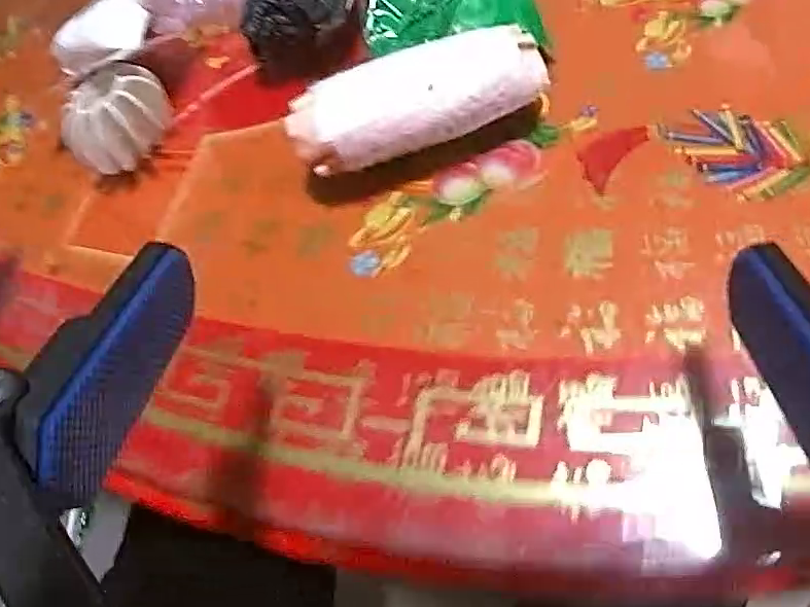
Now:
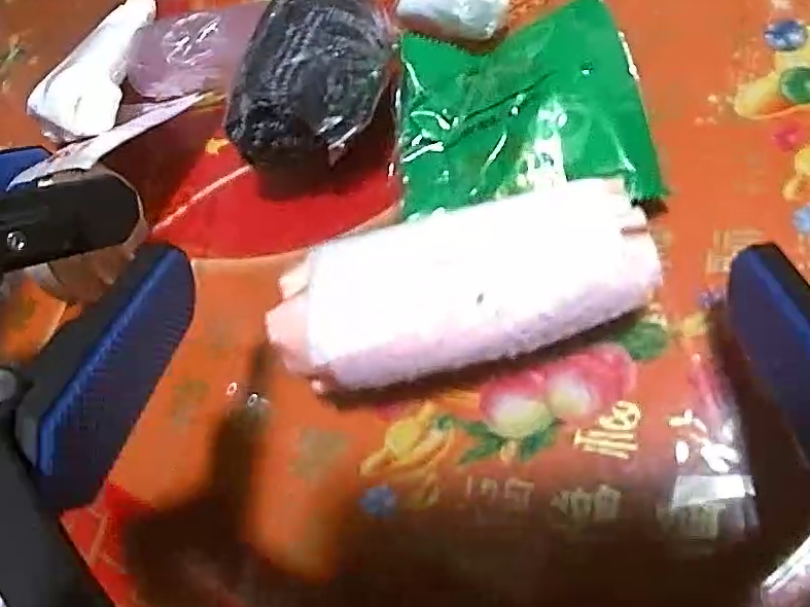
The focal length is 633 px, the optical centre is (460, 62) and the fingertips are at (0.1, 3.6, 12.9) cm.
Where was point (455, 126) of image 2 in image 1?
[404, 19]
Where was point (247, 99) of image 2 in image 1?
[260, 1]
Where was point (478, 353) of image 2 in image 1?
[431, 132]
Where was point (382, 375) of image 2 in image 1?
[368, 150]
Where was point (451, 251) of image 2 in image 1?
[415, 60]
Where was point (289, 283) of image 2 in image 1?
[298, 102]
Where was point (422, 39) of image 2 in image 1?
out of view
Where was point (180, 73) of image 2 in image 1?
[187, 10]
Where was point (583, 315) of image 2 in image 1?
[498, 100]
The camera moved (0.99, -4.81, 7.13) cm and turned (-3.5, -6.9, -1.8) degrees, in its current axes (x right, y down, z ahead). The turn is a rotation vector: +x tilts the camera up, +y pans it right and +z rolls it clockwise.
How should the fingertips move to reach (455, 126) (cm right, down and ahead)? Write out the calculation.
Match in image 1: (404, 19)
Lens distortion: small
Corrected for the turn = (404, 19) rotated by (3.5, 6.9, 1.8) degrees = (482, -20)
Parallax in y = -20 - 126 = -146 px
Pixels from centre = -20 - 62 = -82 px
Depth = (focal length * move down - pixels from centre * move ahead) / parallax = (633 * (-4.81) - (-82) * 7.13) / (-146) = (-3044.73 - (-584.66)) / (-146) = -2460.07 / (-146) = 16.8 cm
Right of the camera = (x - centre x) * depth / focal length = (455 - 460) * 16.8 / 633 = -0.1 cm
Down from the camera = (y - centre y) * depth / focal length = (126 - 62) * 16.8 / 633 = 1.7 cm
Offset = (right, down, depth) - fingertips = (-0.1, 1.7, 16.8) - (0.1, 3.6, 12.9) = (-0.2, -1.9, 3.9) cm
If I closed now, would that point be between the fingertips? no
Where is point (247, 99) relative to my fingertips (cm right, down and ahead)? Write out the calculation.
Match in image 1: (260, 1)
Lens distortion: small
Corrected for the turn = (260, 1) rotated by (3.5, 6.9, 1.8) degrees = (342, -41)
Parallax in y = -41 - 99 = -140 px
Pixels from centre = -41 - 62 = -103 px
Depth = (focal length * move down - pixels from centre * move ahead) / parallax = (633 * (-4.81) - (-103) * 7.13) / (-140) = (-3044.73 - (-734.39)) / (-140) = -2310.34 / (-140) = 16.5 cm
Right of the camera ~ -5.8 cm
Down from the camera ~ 1.0 cm
Offset = (right, down, depth) - fingertips = (-5.8, 1.0, 16.5) - (0.1, 3.6, 12.9) = (-5.9, -2.6, 3.6) cm
If I closed now, would that point be between the fingertips? no
